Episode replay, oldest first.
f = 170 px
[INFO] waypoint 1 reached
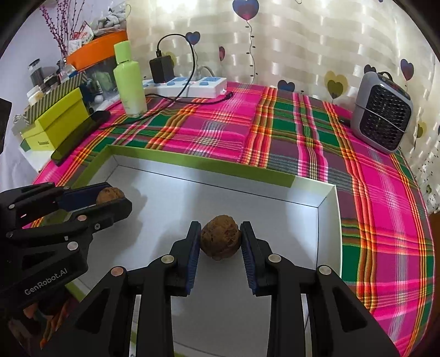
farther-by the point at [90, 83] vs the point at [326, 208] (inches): 9.1
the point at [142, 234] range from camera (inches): 5.3
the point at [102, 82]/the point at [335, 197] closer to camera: point at [335, 197]
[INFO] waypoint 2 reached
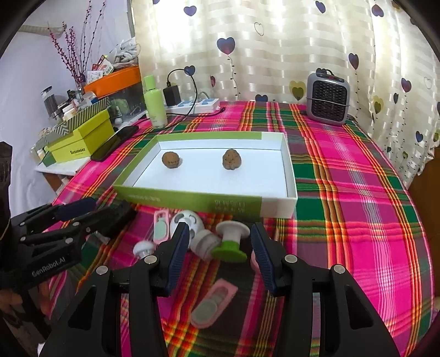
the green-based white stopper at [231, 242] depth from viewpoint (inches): 5.8
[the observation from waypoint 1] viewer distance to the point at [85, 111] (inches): 12.6
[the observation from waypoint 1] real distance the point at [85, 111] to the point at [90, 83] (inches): 5.8
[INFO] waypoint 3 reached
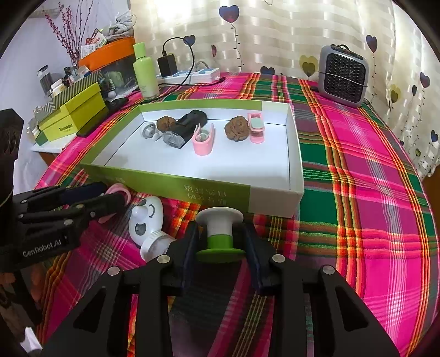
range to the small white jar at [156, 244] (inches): 4.1
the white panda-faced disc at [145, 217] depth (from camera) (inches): 4.8
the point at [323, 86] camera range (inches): 10.8
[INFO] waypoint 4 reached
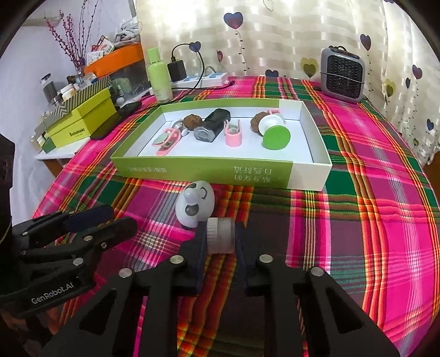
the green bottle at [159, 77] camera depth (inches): 13.3
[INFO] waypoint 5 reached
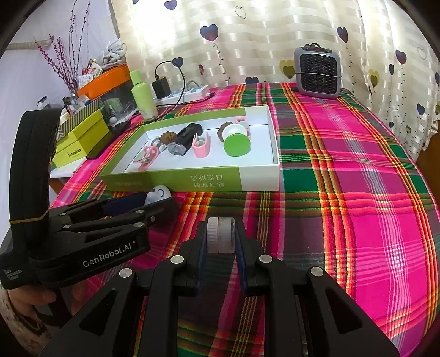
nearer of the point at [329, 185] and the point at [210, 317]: point at [210, 317]
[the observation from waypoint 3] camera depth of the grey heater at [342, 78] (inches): 9.1
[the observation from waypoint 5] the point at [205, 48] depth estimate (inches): 17.3
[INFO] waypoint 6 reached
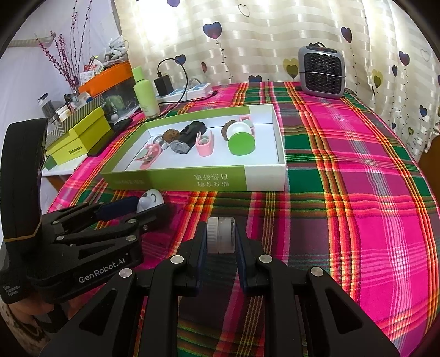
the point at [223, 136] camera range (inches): 9.3
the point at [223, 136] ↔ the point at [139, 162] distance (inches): 5.7
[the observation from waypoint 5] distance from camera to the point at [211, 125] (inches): 11.0
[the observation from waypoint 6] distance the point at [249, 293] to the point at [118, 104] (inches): 28.6
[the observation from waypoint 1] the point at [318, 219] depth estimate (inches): 5.3
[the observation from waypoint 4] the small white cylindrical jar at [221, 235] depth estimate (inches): 4.3
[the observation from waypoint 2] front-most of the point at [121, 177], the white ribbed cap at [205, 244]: white ribbed cap at [205, 244]
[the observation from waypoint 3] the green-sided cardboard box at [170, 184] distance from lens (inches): 5.3
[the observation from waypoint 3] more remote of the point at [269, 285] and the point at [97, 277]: point at [97, 277]
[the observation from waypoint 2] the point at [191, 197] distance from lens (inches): 7.4
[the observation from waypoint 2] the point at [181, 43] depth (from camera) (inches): 18.0
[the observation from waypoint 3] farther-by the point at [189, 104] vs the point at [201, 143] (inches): 2.0
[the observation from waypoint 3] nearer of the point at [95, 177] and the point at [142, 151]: point at [95, 177]
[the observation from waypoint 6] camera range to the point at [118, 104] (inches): 21.1
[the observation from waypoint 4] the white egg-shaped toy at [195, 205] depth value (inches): 5.4
